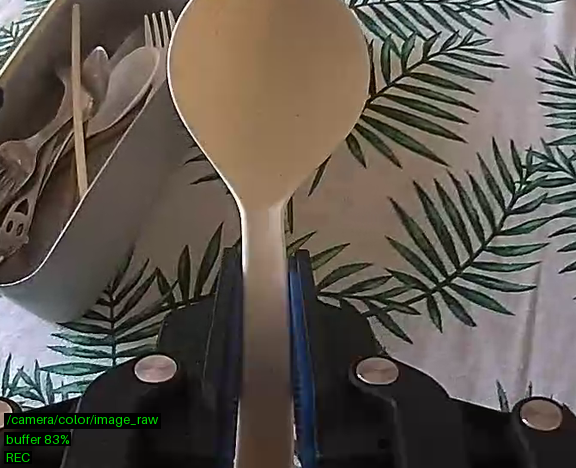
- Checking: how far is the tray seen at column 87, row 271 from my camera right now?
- 24.0 cm
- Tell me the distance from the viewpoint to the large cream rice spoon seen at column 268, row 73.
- 13.2 cm
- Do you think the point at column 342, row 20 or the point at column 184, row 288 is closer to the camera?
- the point at column 342, row 20
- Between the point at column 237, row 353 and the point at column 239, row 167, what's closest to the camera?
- the point at column 237, row 353
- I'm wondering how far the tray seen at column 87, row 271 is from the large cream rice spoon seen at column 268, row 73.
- 15.3 cm
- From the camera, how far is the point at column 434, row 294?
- 23.9 cm
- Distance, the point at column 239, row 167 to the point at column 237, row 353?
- 5.3 cm
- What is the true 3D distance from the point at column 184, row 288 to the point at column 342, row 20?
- 16.1 cm
